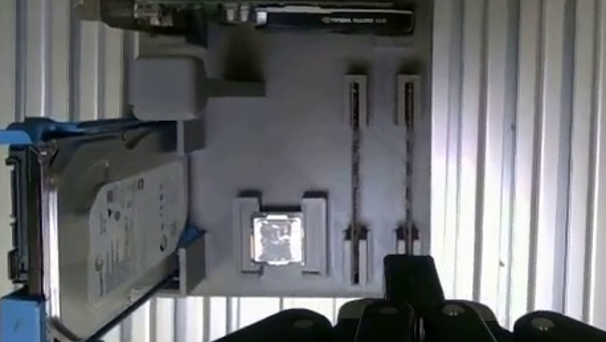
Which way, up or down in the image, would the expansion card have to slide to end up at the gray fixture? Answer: down
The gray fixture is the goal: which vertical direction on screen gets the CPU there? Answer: up
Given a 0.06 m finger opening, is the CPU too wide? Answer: nope
